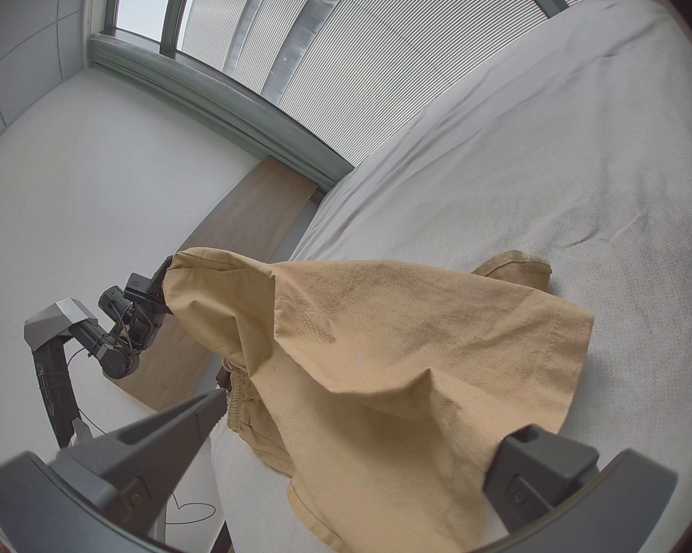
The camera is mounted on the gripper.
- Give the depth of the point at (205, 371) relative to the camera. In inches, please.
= 30.1
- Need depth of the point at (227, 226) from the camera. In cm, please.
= 100.1
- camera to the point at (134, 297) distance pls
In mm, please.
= 258
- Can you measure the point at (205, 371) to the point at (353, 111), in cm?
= 147.8
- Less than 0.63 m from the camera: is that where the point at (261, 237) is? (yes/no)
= No
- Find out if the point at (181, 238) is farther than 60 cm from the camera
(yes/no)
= Yes
